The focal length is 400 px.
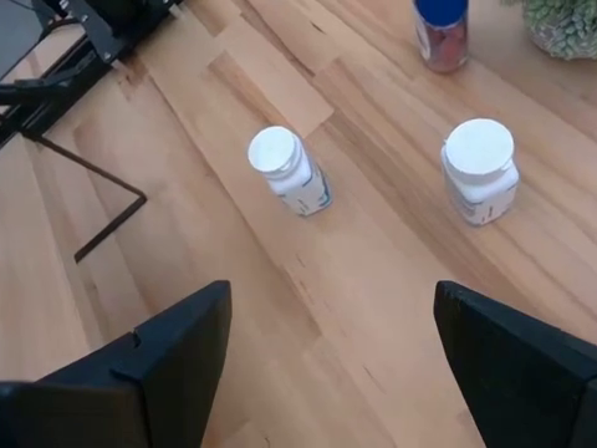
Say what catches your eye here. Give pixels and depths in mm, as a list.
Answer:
- blue-capped bottle (440,29): 310 mm
- green spiky plant (595,23): 253 mm

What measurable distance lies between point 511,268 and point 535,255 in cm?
1.9

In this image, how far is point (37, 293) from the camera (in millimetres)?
262

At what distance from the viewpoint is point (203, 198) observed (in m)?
0.42

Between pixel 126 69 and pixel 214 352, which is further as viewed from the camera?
pixel 126 69

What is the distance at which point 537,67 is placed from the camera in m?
0.34

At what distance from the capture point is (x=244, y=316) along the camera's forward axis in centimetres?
36.4

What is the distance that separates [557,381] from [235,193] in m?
0.37

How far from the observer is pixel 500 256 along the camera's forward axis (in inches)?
11.83

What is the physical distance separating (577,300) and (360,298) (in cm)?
15.3

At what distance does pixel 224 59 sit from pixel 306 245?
0.864 feet

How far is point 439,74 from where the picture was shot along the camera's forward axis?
0.37 meters

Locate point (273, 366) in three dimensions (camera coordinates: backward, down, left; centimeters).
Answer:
(-34.0, 12.1, 2.2)

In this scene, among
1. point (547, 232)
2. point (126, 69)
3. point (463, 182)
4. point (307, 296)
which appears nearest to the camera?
point (463, 182)

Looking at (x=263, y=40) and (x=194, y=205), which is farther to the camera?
(x=263, y=40)

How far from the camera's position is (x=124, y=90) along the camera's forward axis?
53.4 centimetres

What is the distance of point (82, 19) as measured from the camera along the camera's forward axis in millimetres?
575

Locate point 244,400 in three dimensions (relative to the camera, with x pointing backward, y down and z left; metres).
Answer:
(-0.339, 0.150, 0.046)
